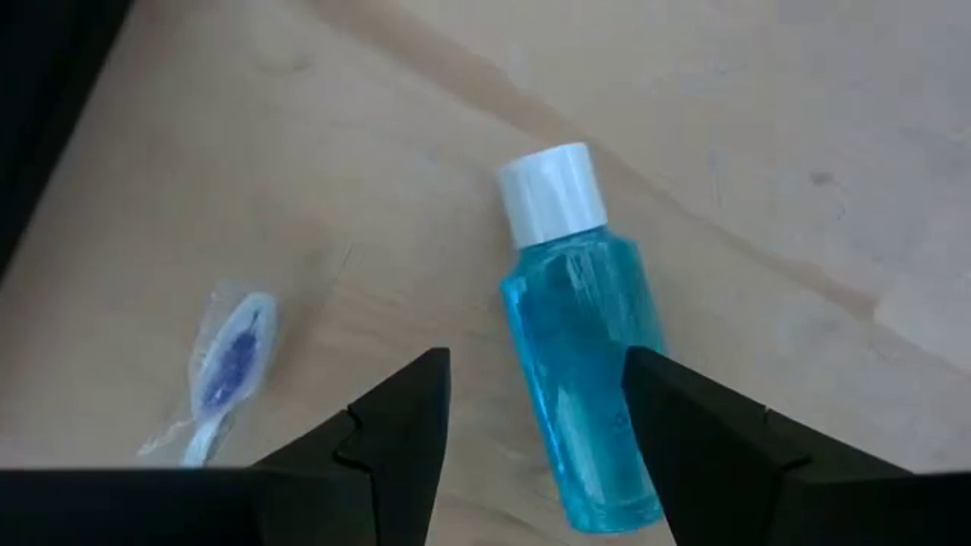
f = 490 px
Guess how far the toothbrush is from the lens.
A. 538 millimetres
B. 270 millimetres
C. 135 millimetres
C. 135 millimetres

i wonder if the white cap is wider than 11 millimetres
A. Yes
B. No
A. Yes

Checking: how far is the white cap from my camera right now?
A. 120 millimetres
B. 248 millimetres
A. 120 millimetres

